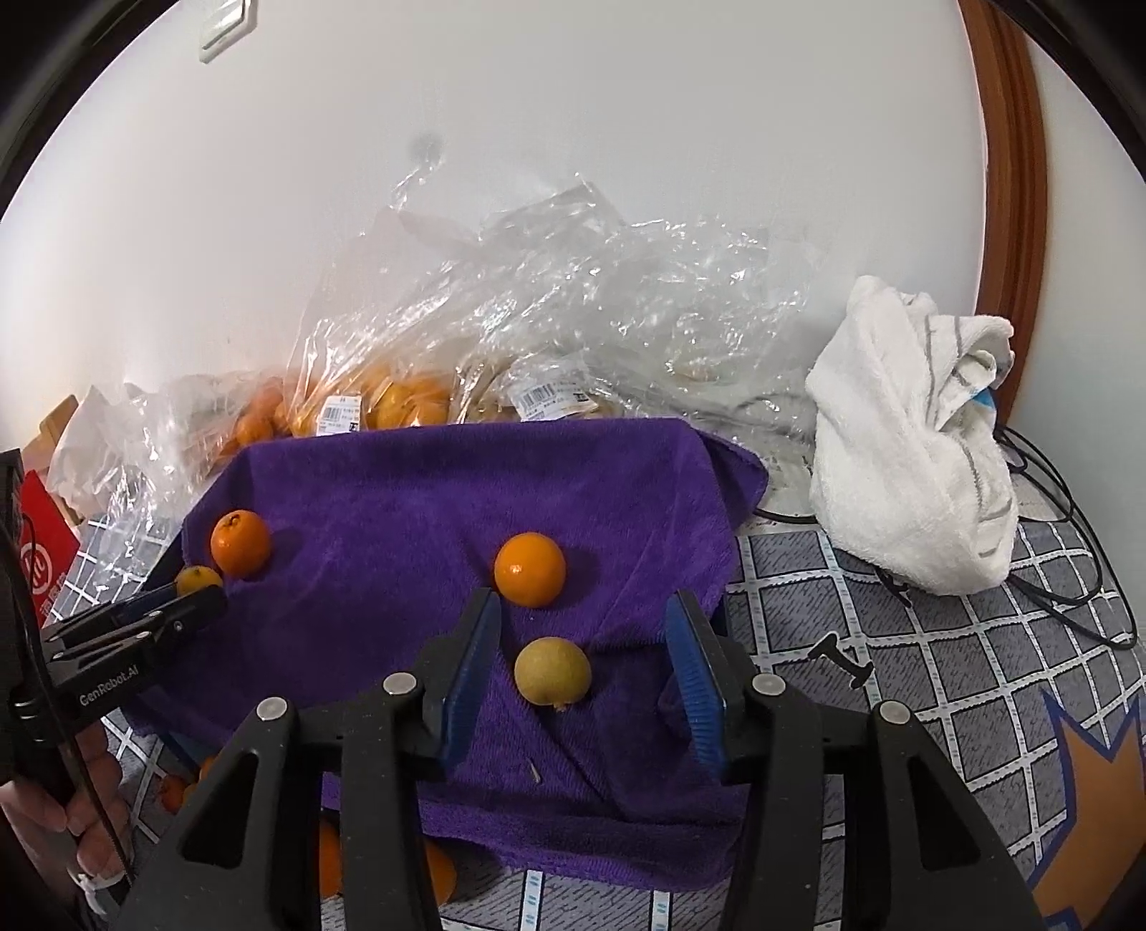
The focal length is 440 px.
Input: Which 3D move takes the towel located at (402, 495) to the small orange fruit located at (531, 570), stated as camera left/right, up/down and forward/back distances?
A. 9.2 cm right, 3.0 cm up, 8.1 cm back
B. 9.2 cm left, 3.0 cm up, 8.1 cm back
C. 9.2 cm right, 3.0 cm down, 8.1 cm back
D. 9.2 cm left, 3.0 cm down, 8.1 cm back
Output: C
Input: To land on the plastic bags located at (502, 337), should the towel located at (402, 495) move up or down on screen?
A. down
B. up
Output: B
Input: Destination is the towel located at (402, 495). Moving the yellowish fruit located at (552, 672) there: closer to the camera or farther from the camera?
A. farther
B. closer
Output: A
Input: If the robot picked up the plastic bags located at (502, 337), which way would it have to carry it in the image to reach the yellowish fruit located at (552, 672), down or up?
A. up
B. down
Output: B
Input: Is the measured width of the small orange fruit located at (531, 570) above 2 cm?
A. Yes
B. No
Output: A
